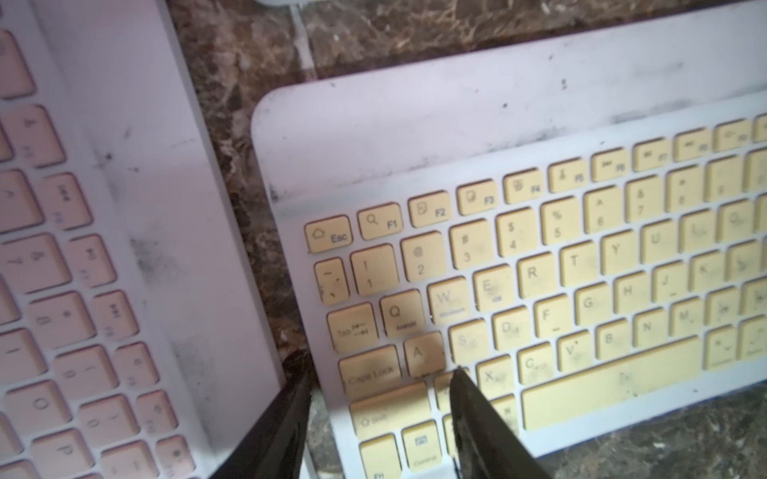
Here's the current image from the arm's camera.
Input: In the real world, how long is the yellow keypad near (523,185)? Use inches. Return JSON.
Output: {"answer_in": 0.6}
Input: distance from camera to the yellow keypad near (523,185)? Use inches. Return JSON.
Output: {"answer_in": 3.7}
